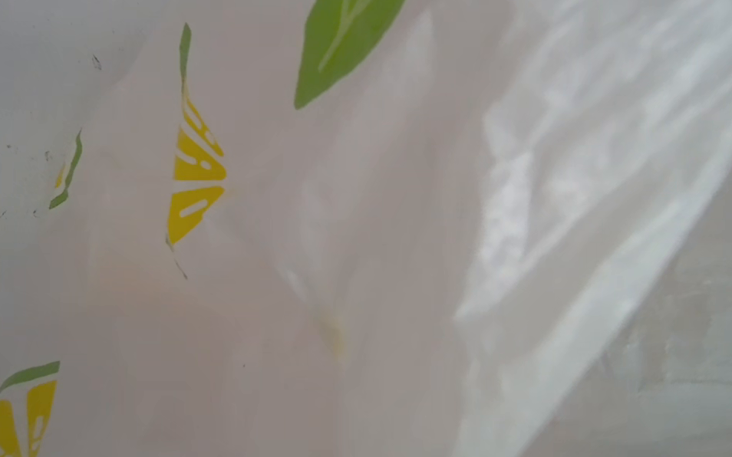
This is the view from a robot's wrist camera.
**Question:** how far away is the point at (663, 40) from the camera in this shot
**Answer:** 4.9 cm

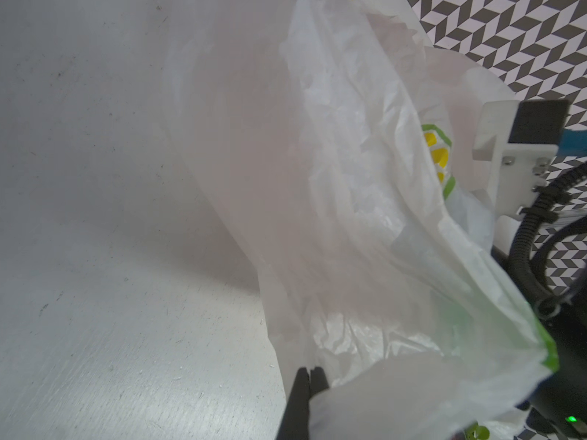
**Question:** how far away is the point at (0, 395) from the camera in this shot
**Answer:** 13.6 cm

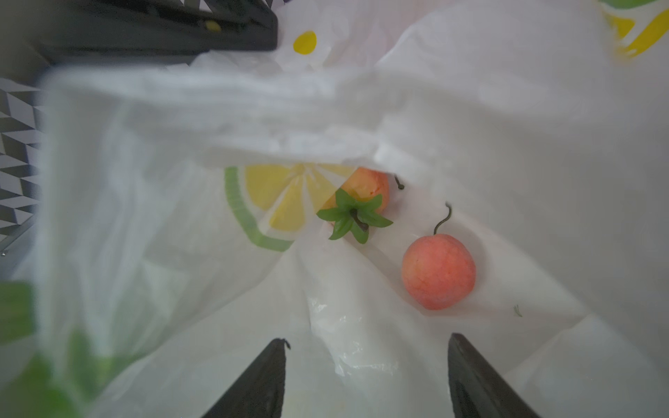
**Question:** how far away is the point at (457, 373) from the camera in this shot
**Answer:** 8.0 cm

